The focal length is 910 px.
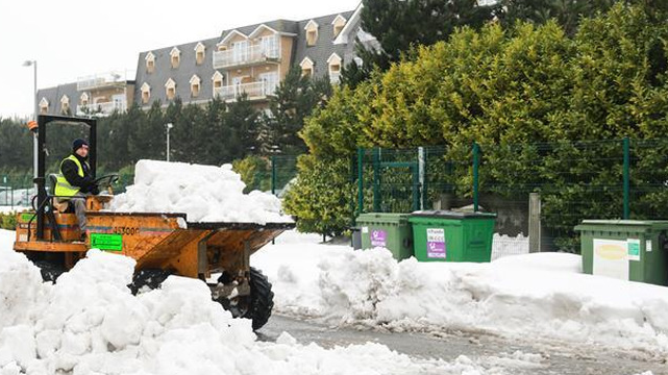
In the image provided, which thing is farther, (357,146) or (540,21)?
(540,21)

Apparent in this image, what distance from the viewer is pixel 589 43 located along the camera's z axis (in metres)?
18.4

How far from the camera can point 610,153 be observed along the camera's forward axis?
1728cm

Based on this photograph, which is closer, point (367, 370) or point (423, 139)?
point (367, 370)

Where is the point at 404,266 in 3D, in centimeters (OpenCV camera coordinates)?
(96, 107, 1244)

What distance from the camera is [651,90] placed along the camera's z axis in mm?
17129

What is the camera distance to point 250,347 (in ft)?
26.8

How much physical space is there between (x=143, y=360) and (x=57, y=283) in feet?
4.18

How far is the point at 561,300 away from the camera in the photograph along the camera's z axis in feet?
38.4

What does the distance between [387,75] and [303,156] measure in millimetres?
3032

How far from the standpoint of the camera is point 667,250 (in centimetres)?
1363

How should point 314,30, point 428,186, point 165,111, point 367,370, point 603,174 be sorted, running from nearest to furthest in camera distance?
point 367,370, point 603,174, point 428,186, point 165,111, point 314,30

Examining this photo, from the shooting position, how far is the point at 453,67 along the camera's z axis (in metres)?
21.0

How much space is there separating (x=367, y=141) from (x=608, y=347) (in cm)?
1202

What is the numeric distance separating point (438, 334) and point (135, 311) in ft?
14.5

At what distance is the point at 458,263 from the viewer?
48.6ft

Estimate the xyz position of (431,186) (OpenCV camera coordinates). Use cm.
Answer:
(215, -1, 2017)

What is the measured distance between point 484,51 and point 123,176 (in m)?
23.7

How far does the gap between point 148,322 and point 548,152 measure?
39.6ft

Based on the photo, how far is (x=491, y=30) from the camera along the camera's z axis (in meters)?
21.3

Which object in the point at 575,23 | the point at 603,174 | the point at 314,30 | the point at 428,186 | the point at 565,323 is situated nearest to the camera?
the point at 565,323

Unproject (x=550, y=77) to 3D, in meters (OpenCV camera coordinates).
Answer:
(4.44, -2.26, 18.90)

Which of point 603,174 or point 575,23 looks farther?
point 575,23
